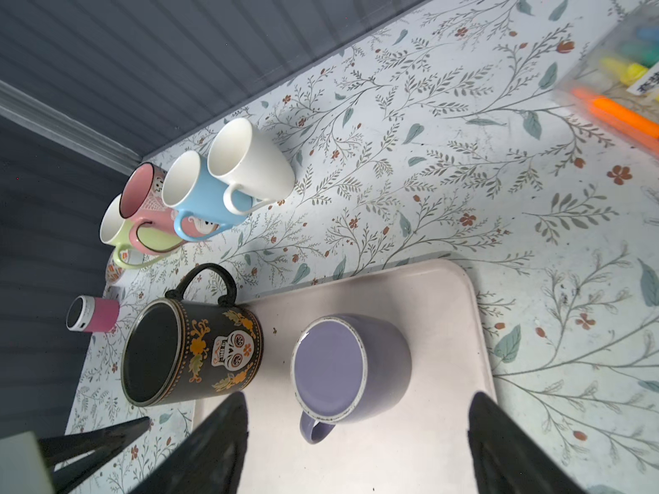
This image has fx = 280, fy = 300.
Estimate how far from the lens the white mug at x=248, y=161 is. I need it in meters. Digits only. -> 0.350
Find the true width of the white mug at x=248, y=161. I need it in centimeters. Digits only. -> 8.8
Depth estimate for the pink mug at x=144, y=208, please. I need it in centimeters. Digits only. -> 40.4
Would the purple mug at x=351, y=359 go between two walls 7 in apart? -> Yes
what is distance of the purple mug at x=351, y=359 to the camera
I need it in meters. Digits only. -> 0.219
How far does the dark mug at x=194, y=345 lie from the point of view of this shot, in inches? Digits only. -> 11.4
